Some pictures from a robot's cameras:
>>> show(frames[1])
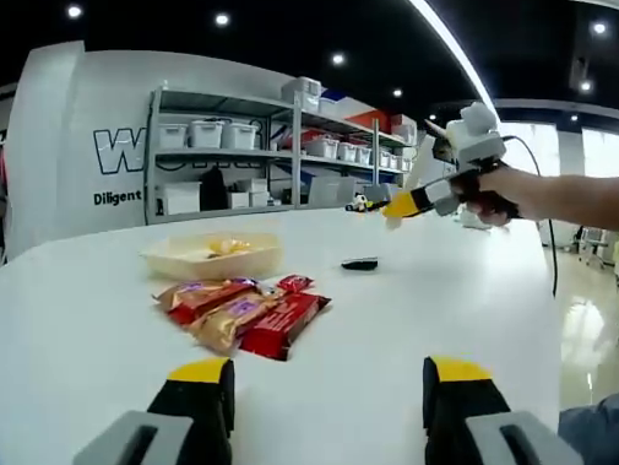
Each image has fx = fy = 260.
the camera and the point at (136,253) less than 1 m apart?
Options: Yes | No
Yes
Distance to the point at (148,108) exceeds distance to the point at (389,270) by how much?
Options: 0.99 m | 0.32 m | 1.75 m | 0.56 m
1.75 m
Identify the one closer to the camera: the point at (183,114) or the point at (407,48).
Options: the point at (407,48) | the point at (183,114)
the point at (183,114)
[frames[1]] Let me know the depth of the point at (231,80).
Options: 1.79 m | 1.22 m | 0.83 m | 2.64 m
2.64 m
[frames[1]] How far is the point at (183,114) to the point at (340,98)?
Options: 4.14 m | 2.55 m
2.55 m
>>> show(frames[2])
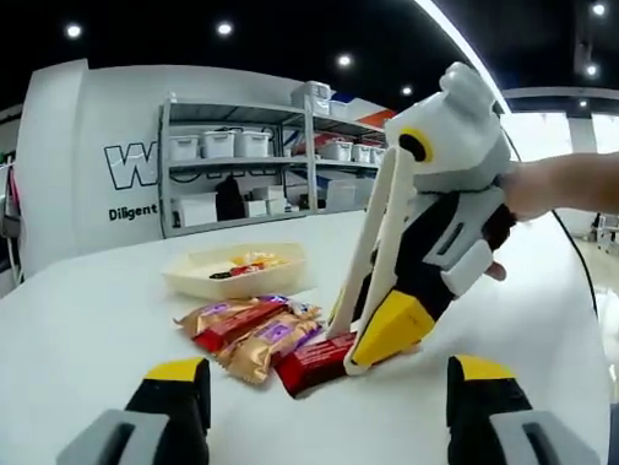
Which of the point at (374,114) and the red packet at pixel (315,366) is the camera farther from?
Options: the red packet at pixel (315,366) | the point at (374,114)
the point at (374,114)
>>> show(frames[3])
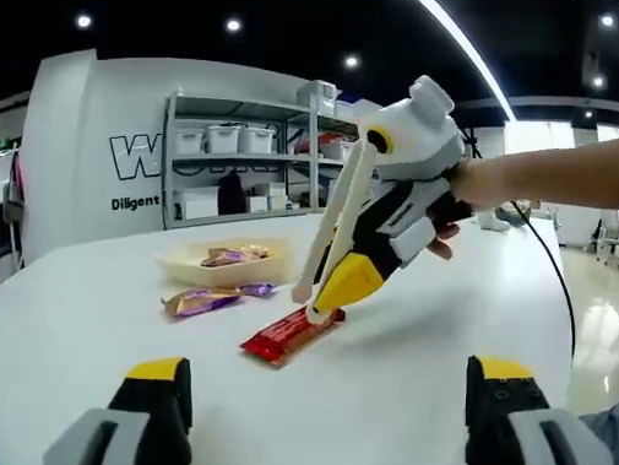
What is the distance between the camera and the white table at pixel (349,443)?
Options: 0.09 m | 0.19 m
0.09 m
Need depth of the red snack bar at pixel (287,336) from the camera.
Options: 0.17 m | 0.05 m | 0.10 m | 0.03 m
0.17 m
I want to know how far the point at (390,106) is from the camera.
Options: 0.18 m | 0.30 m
0.18 m
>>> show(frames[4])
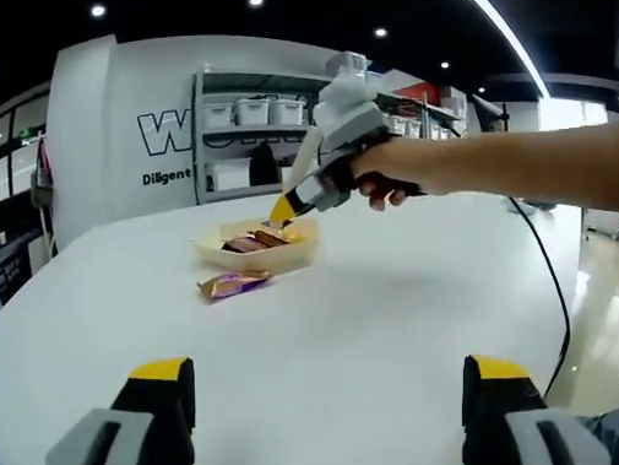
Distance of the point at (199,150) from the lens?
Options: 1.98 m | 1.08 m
1.98 m
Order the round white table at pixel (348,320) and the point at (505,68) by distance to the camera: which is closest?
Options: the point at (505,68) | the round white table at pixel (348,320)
the round white table at pixel (348,320)
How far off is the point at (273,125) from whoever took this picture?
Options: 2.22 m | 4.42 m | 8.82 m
2.22 m
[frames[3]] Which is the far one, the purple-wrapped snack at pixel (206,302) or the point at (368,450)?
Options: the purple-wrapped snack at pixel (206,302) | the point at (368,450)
the purple-wrapped snack at pixel (206,302)
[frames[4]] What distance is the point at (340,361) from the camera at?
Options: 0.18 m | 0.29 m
0.18 m
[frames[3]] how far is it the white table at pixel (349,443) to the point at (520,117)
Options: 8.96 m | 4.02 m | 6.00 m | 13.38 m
6.00 m
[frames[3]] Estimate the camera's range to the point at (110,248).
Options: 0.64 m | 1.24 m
0.64 m
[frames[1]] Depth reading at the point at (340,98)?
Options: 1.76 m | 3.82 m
3.82 m
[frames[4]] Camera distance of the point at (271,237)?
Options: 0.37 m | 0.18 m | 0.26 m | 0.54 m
0.37 m
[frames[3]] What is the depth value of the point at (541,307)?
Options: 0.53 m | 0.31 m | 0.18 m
0.18 m
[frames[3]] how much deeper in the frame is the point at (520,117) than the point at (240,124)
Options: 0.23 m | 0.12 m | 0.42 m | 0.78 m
0.78 m
